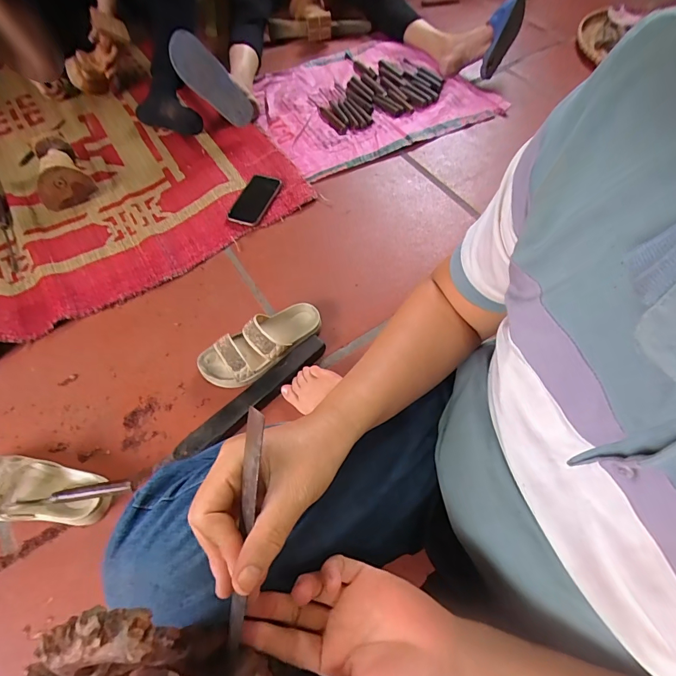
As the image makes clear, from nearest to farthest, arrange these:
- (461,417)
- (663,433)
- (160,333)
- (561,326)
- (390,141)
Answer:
(663,433) → (561,326) → (461,417) → (160,333) → (390,141)

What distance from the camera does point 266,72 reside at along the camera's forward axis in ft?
3.57

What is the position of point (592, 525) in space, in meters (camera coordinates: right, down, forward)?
(0.146, 0.107, 0.225)

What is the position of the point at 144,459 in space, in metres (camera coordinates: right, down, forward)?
(-0.309, 0.194, 0.626)

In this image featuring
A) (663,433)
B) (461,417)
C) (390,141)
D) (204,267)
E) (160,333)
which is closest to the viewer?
(663,433)

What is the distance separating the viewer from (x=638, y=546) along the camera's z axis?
20.4 centimetres

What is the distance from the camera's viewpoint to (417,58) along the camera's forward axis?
1113mm

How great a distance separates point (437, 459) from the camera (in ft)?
1.23

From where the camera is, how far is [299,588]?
27.0 centimetres

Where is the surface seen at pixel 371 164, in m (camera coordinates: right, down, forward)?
(0.081, -0.418, 0.947)

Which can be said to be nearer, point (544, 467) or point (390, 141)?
point (544, 467)

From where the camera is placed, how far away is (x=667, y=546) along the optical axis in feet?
0.63

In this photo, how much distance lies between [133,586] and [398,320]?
0.945ft

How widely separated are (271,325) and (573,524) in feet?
1.77

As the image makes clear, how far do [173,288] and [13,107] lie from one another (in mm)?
790

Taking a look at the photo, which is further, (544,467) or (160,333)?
(160,333)

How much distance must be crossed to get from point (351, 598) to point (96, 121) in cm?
121.8

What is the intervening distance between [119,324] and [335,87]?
0.86 metres

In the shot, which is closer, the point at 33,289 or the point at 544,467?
the point at 544,467

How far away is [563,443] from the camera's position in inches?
9.58

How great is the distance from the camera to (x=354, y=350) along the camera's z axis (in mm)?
711

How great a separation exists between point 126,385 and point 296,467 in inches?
21.85

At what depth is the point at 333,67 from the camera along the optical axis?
1.10 meters
